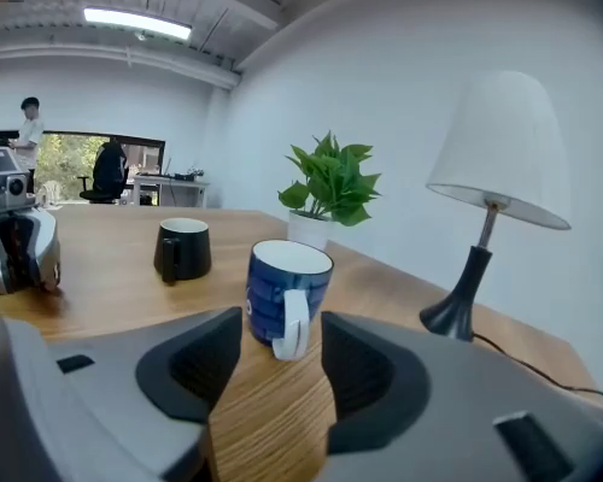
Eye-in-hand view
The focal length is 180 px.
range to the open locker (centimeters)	no open locker in this image
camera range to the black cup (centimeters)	21
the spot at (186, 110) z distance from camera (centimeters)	217
